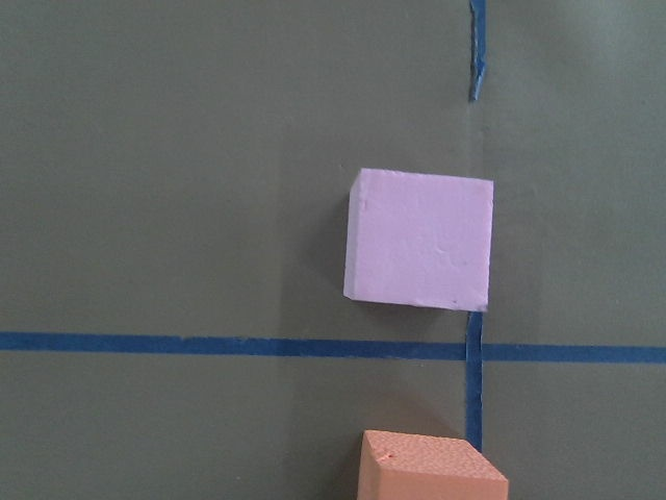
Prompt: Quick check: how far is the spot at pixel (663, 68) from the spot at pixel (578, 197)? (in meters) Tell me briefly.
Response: About 0.098 metres.

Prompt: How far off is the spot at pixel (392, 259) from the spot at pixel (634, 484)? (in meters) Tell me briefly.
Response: Straight line: 0.204 metres.

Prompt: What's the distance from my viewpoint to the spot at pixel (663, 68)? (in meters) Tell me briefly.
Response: Roughly 0.292 metres from the viewpoint.

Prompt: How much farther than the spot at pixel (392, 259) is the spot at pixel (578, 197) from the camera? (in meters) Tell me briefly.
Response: Roughly 0.069 metres.

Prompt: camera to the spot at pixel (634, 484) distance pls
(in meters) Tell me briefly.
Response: Looks like 0.275 metres.

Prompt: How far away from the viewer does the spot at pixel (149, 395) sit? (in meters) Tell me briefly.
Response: About 0.264 metres from the camera.

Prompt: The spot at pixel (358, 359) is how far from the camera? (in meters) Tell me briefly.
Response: 0.271 metres.

